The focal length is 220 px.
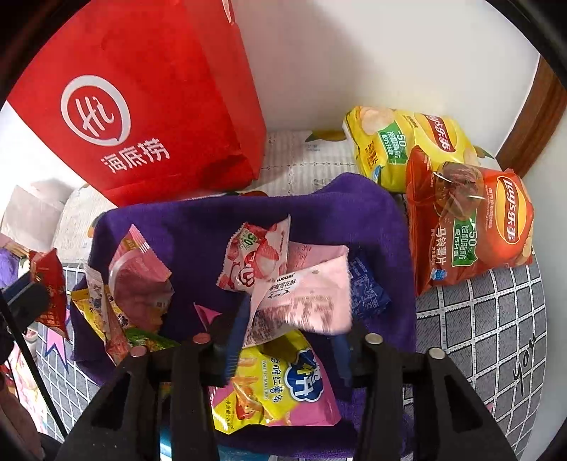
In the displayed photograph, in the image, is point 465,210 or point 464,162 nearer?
point 465,210

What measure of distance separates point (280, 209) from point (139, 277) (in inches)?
5.34

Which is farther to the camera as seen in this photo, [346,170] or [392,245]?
[346,170]

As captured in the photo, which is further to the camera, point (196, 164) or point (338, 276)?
point (196, 164)

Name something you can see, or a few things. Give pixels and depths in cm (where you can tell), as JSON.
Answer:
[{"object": "dark blue packet", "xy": [367, 287], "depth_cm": 14.5}, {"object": "yellow-and-pink sweet potato stick bag", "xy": [276, 387], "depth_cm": 10.3}, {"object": "purple towel", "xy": [198, 220], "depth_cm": 19.9}, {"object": "strawberry-print pink sachet", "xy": [255, 255], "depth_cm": 17.2}, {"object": "pale pink wrapper", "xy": [305, 298], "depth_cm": 9.7}, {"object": "grey grid-patterned cloth", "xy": [478, 319]}]

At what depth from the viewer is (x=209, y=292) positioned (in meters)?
0.19

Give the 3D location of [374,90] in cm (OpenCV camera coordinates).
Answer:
(11.2, -19.3, 21.6)

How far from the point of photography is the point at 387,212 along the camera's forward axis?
6.19 inches

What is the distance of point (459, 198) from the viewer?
0.13 metres

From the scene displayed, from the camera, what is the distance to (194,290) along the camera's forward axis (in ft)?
0.62

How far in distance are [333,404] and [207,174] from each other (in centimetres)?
22.1

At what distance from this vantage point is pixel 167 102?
115 millimetres

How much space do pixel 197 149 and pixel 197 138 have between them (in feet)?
0.04

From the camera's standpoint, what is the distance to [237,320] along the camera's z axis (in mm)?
91

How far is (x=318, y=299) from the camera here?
95 mm

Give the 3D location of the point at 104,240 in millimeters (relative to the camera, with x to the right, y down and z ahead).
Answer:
(-229, -1, 201)

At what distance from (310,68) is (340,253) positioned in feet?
0.70

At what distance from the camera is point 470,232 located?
0.439 feet
